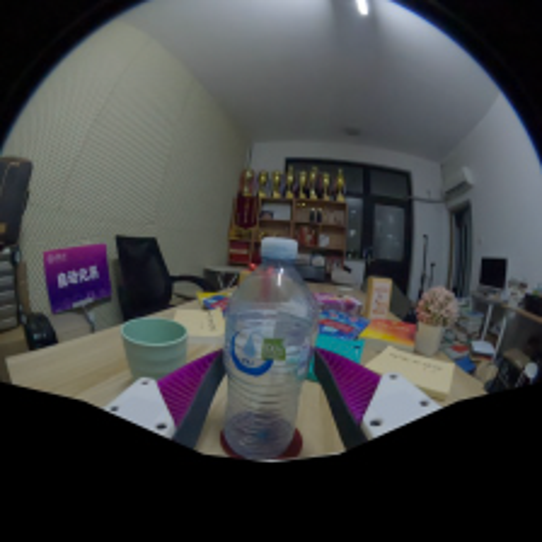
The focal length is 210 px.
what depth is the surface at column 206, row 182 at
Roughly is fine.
2.44 metres or so.

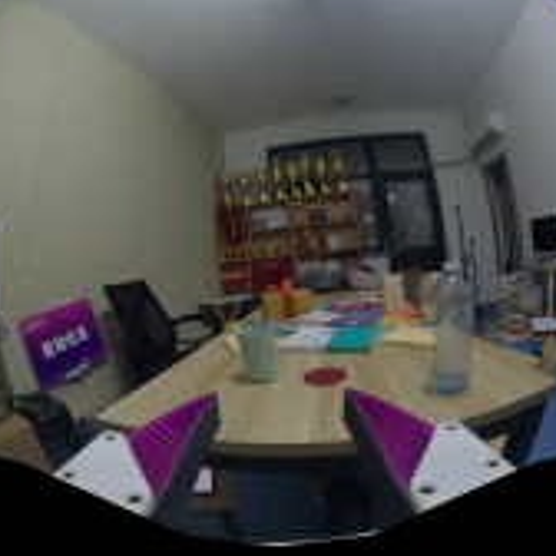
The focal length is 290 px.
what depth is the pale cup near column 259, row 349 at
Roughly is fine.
0.55 metres or so.

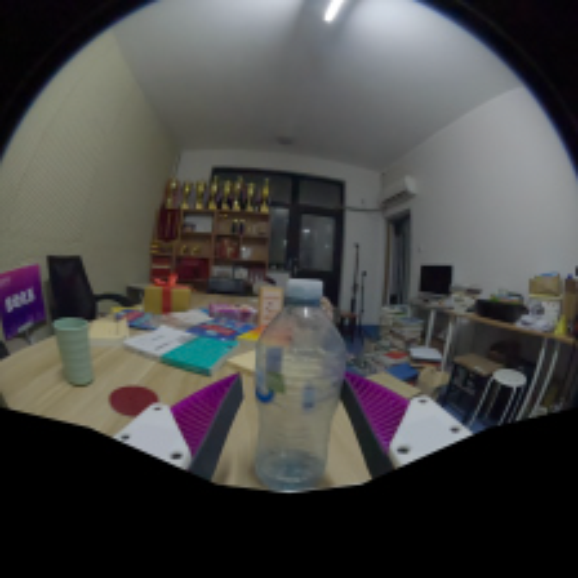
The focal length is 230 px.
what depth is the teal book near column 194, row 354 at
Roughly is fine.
0.45 metres or so.

